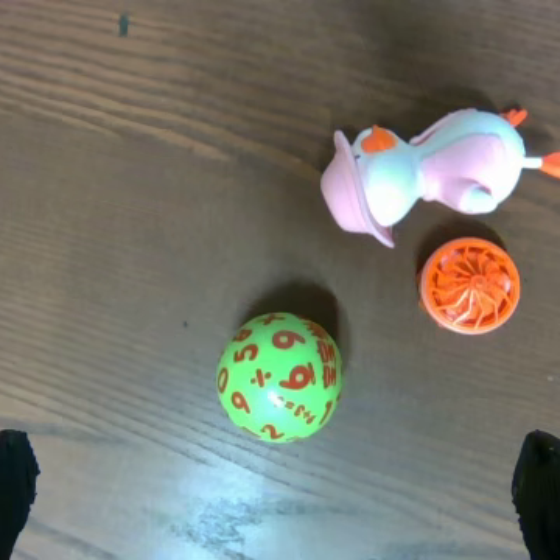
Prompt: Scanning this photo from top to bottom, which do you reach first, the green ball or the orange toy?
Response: the orange toy

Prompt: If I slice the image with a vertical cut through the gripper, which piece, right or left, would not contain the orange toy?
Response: left

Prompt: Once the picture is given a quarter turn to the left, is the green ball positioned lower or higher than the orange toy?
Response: lower

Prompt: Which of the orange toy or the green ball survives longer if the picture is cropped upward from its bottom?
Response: the orange toy

